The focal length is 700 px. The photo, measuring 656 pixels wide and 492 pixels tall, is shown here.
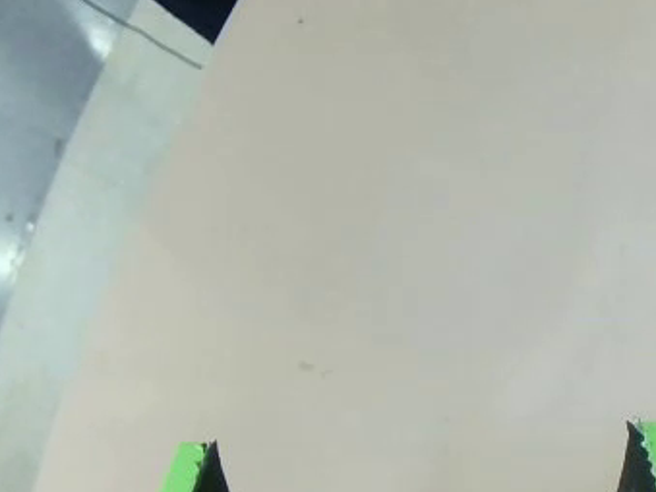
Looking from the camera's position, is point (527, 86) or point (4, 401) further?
point (4, 401)

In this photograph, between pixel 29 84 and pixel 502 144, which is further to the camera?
pixel 29 84

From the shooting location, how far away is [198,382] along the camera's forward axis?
0.450 metres

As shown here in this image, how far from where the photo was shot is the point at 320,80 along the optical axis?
0.456 meters

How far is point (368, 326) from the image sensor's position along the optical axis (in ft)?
1.342

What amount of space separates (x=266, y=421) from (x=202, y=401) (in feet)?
0.161

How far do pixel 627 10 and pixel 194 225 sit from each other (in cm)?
31.3

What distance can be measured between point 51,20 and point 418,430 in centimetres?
204.1

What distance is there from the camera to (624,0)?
0.381 metres

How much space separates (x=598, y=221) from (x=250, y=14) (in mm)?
288

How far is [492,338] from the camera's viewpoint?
1.237 feet

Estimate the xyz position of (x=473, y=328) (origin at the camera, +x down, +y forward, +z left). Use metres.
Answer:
(0.046, 0.383, -0.080)

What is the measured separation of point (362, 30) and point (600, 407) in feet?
0.920

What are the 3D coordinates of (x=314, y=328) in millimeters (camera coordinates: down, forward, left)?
(50, 423, 9)

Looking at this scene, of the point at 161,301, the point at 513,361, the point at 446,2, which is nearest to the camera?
the point at 513,361

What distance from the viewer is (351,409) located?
0.404 meters

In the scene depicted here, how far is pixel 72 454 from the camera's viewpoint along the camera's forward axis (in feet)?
1.590

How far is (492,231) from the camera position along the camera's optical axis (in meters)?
0.389

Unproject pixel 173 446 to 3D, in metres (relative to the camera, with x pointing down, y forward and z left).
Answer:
(0.131, 0.445, 0.105)

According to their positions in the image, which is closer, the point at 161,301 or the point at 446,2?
the point at 446,2

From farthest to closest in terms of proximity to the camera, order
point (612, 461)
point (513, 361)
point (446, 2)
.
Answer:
point (446, 2) → point (513, 361) → point (612, 461)

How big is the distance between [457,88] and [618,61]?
0.324ft

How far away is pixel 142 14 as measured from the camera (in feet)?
6.051
